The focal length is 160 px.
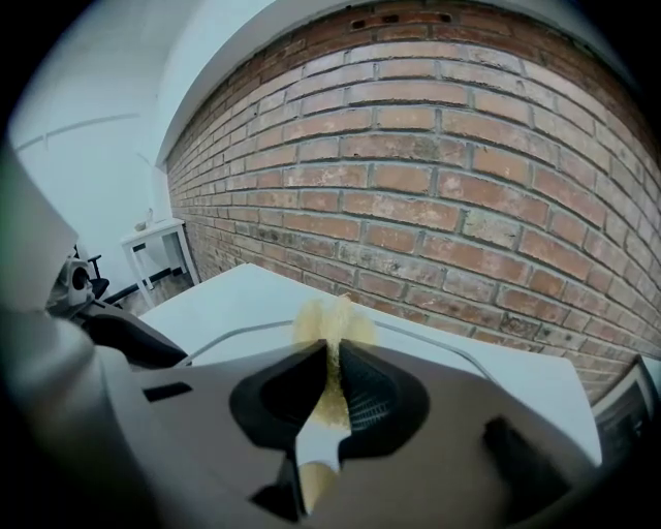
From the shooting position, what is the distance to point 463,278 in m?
0.259

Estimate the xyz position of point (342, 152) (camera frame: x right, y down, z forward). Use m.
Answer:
(0.021, -0.237, 0.288)

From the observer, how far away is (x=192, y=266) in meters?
1.258

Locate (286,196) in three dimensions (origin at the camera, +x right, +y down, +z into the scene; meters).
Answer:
(-0.127, -0.187, 0.403)

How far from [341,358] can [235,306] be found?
0.241 metres

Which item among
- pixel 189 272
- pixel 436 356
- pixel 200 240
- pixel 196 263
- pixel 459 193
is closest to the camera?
pixel 436 356

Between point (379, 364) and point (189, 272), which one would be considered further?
point (189, 272)

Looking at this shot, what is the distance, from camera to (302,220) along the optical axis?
1.329 ft

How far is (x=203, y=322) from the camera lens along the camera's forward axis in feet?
0.697

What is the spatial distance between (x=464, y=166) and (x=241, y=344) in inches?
17.93

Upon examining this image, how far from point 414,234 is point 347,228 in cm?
14.5

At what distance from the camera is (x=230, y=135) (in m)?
0.433

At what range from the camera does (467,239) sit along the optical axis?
233mm

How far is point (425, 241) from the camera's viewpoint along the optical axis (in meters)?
0.276

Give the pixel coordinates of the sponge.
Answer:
[333, 322]

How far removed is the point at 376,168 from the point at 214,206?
0.786 metres

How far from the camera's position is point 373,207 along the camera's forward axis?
30.3 cm

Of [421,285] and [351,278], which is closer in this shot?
[421,285]
